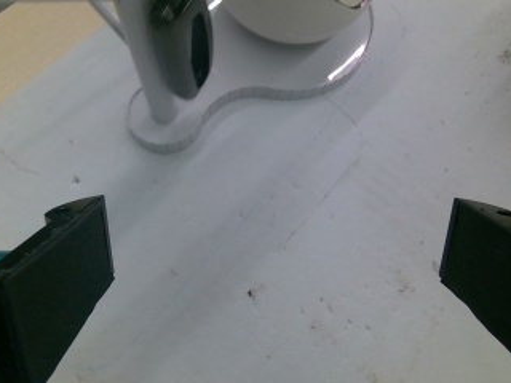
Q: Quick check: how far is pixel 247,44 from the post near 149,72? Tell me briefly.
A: About 11.4 centimetres.
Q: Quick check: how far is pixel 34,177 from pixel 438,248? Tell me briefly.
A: About 31.5 centimetres.
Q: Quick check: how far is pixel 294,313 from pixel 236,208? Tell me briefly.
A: About 8.7 centimetres.
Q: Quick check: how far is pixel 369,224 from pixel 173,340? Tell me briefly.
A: About 16.9 centimetres.
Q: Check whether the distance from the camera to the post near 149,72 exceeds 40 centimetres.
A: no
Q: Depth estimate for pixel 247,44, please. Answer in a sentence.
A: Its depth is about 29.1 centimetres.
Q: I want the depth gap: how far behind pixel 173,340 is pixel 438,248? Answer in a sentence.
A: Pixel 438,248 is 4.4 centimetres farther back.
